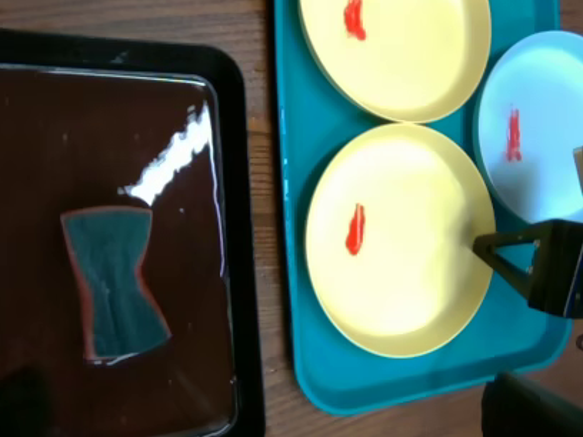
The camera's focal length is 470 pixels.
<question>Is the green sponge located at (109, 230) closer to the image's left edge than to its right edge?</question>
<answer>yes</answer>
<question>To look directly at the green sponge located at (109, 230), should a person sharing the camera's viewpoint turn right or left?</question>
<answer>left</answer>
<question>If this image were projected onto a see-through screen, is the pale yellow-green plate located at (400, 292) on the left or right for viewers on the projector's side?</question>
<answer>right</answer>
